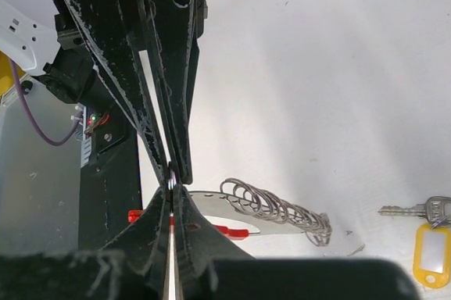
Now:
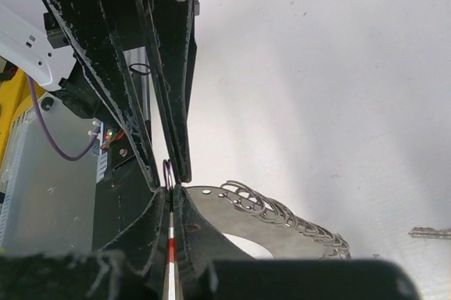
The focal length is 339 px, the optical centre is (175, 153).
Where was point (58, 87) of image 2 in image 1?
[42, 72]
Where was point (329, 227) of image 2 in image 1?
[308, 207]
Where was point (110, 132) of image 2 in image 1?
[93, 116]
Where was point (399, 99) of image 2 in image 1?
[373, 88]
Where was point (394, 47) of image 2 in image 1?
[369, 38]
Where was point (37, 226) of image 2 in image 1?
[20, 211]
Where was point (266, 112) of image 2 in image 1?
[249, 98]
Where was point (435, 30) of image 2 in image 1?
[406, 24]
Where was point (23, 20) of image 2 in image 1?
[7, 3]
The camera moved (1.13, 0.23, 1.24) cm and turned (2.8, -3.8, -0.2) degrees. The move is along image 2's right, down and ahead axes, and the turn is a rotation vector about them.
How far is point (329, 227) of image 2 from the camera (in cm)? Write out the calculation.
Match in image 1: (308, 207)
Lens distortion: small
Corrected for the turn = (308, 207) rotated by (-2.8, 3.8, 0.2) degrees = (336, 227)
Disparity in x = 336 - 329 = 7 px, too small to triangulate
Estimated depth ≈ 30.1 cm
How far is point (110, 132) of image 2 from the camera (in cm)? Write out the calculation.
Match in image 1: (93, 116)
Lens distortion: small
Corrected for the turn = (93, 116) rotated by (-2.8, 3.8, 0.2) degrees = (117, 133)
Disparity in x = 117 - 110 = 7 px, too small to triangulate
Estimated depth ≈ 61.1 cm
